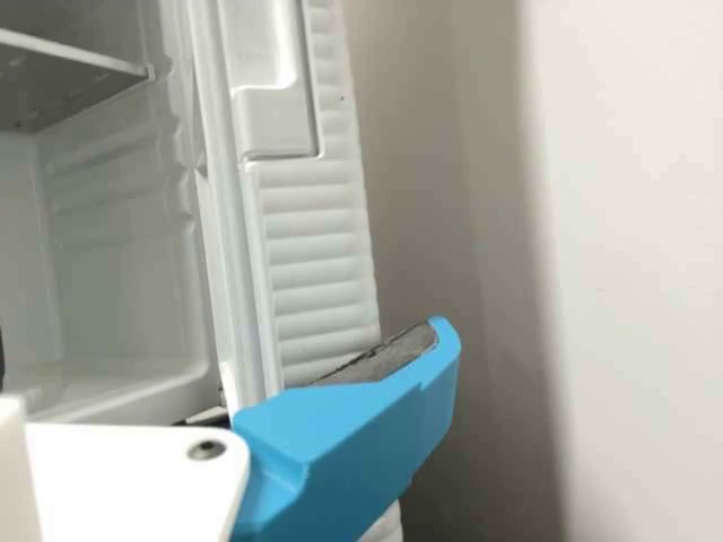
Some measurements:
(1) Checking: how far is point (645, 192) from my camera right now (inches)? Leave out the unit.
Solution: 5.8
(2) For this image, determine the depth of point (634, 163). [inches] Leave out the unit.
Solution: 5.8
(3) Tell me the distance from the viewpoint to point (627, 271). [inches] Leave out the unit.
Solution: 6.0
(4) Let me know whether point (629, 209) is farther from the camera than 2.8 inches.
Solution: Yes
